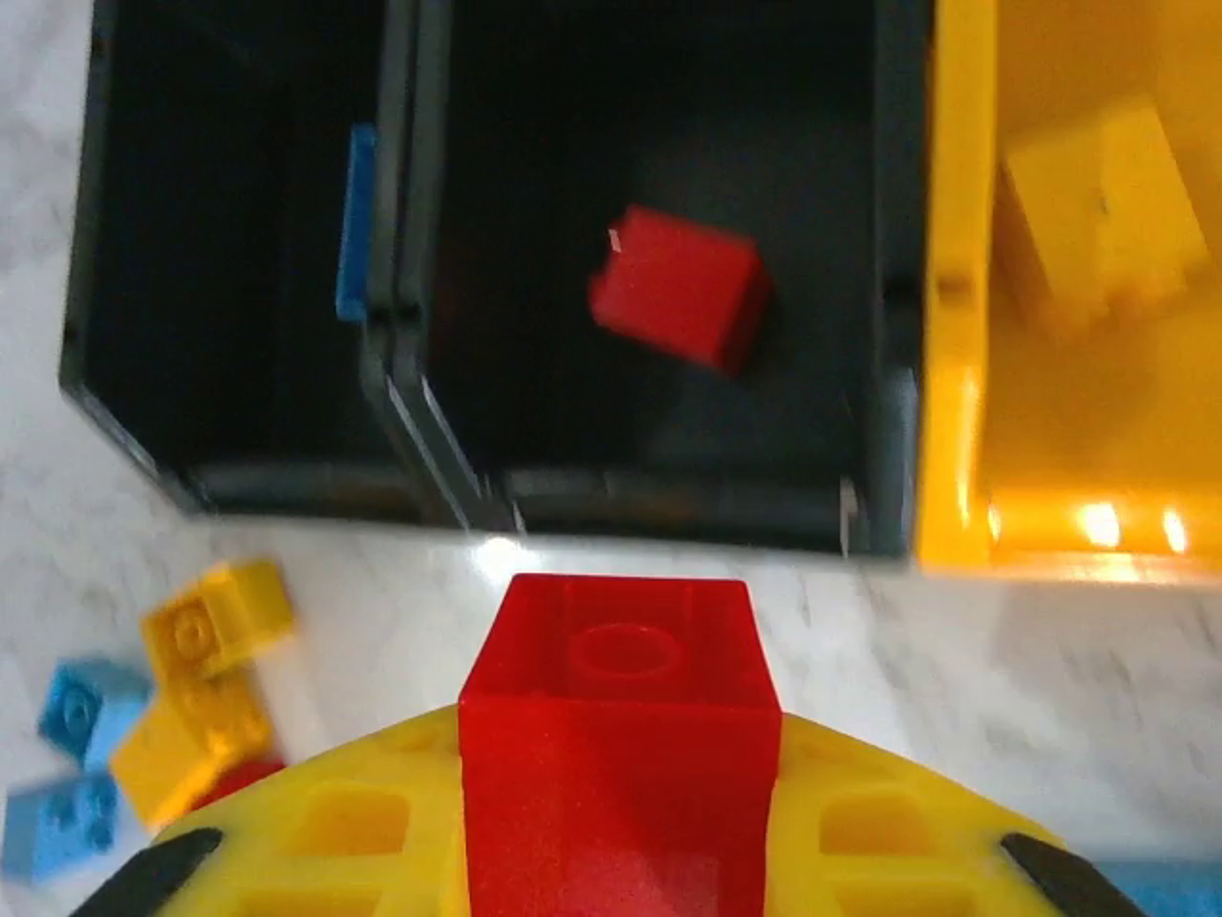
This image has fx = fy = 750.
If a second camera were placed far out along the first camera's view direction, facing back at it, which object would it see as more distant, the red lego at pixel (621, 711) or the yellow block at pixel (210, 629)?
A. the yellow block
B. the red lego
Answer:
B. the red lego
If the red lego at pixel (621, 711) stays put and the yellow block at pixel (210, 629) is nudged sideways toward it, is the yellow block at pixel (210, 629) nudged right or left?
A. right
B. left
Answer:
A. right
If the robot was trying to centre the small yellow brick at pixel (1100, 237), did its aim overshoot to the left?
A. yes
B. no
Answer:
A. yes
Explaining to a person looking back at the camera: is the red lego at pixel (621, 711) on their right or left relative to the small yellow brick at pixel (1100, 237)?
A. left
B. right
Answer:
B. right
